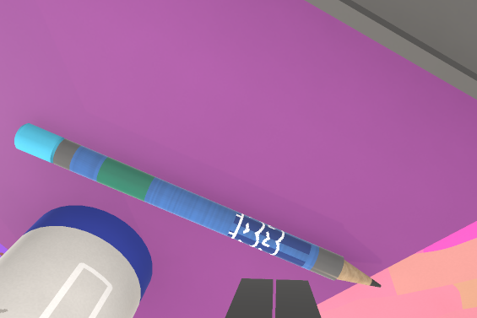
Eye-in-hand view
Q: Which direction and how far sideways to align the fingertips with the pen?
A: Left: 3.3 centimetres.
Q: how much sideways and how much vertical for the gripper to target the surface at <176, 79>
A: Left: 3.4 centimetres, up: 3.2 centimetres.
Q: to point at the surface at <327, 101> how must the gripper move in left right and up down
A: Right: 1.6 centimetres, up: 2.6 centimetres.
Q: How far is the pen beyond where the jaws currently end, along the gripper axis?
A: 6.4 centimetres.
Q: Fingertips: closer than 17 centimetres to the surface at <148, 178>?
A: Yes.
